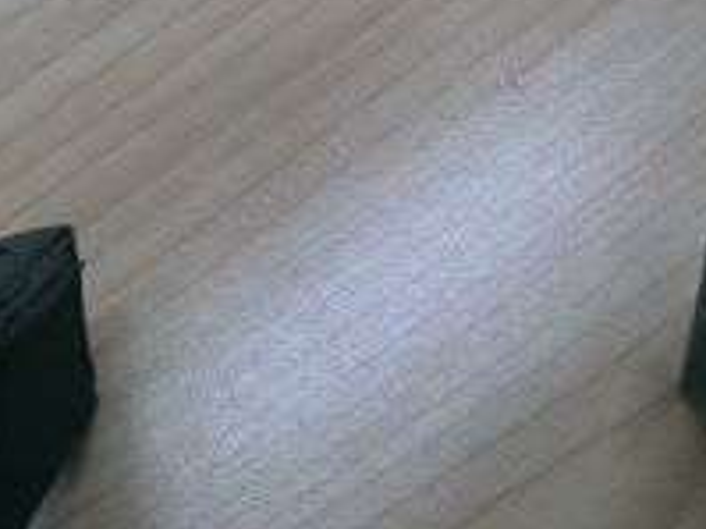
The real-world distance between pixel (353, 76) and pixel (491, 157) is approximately three centimetres.
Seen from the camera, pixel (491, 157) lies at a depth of twelve centimetres.
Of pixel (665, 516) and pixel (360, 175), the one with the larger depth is pixel (360, 175).
